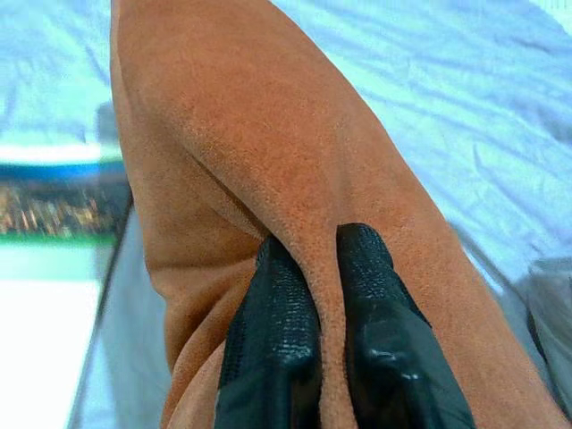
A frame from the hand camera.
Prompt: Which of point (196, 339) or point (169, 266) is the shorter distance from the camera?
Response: point (196, 339)

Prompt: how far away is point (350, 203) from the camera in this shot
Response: 11 cm

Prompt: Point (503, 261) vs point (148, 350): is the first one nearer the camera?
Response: no

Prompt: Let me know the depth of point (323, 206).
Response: 7 cm

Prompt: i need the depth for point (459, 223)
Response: 35 cm

